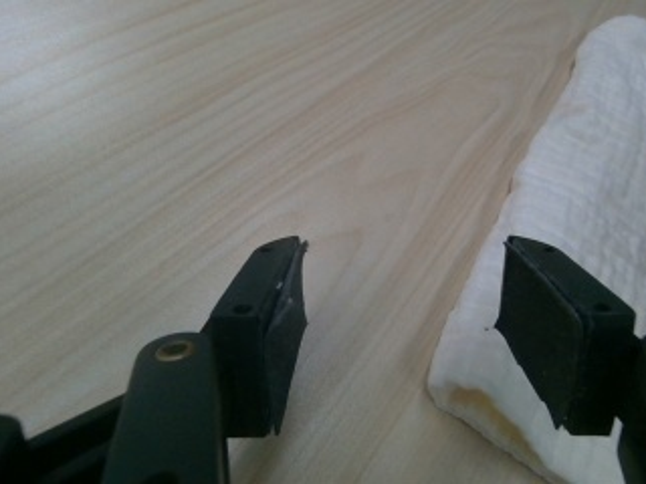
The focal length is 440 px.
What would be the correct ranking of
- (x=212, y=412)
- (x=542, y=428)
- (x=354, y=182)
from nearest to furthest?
(x=212, y=412)
(x=542, y=428)
(x=354, y=182)

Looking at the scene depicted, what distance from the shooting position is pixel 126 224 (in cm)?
14.7

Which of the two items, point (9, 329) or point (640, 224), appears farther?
point (640, 224)

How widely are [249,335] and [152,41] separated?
169 millimetres

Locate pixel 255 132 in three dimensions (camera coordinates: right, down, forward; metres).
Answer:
(-0.026, -0.044, 0.177)

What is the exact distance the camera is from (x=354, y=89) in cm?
20.0

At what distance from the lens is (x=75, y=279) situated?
0.136 m

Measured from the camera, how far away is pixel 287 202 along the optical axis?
0.162 meters

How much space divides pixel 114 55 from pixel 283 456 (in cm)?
16.7

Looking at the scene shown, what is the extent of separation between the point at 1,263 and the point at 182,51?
4.37 inches

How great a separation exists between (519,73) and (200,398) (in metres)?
0.241

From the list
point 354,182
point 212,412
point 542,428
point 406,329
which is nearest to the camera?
point 212,412

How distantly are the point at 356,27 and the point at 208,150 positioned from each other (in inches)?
4.44

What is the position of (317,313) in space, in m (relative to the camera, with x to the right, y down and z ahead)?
(-0.001, 0.023, 0.142)

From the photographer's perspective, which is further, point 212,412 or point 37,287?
point 37,287

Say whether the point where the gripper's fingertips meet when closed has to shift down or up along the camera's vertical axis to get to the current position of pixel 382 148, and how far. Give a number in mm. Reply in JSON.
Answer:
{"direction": "up", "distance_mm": 47}

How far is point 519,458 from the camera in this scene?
12.4cm

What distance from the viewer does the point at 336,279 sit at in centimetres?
14.9

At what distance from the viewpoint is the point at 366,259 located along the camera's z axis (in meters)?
0.155

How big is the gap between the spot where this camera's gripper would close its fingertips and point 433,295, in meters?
0.045

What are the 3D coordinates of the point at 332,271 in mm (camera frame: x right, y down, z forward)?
(3, 10, 150)

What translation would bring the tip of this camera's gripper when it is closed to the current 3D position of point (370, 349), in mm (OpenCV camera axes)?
(-4, 27, 26)

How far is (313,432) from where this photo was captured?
123mm

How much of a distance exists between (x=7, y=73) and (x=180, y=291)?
11.1cm

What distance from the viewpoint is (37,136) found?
15.9 cm

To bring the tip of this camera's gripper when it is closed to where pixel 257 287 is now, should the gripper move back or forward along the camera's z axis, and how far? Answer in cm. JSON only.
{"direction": "back", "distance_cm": 3.0}
